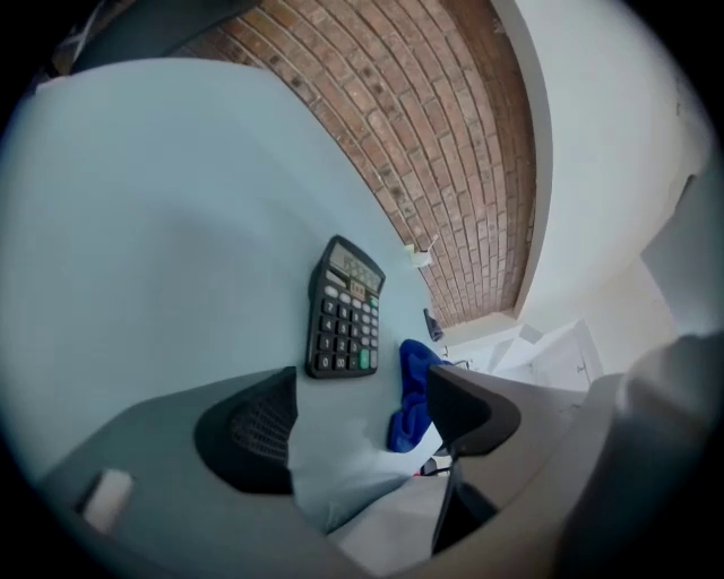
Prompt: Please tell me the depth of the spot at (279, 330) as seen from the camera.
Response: 5.5 inches

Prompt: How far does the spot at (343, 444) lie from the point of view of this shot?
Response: 5.6 inches

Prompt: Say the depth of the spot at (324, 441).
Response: 5.0 inches

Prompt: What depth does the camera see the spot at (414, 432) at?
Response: 8.9 inches

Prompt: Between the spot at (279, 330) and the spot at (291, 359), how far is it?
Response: 1.1 inches

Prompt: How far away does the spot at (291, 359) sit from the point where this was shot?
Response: 5.5 inches

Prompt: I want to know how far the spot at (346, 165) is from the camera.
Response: 18.8 inches

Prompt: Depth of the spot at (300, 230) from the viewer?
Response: 8.2 inches

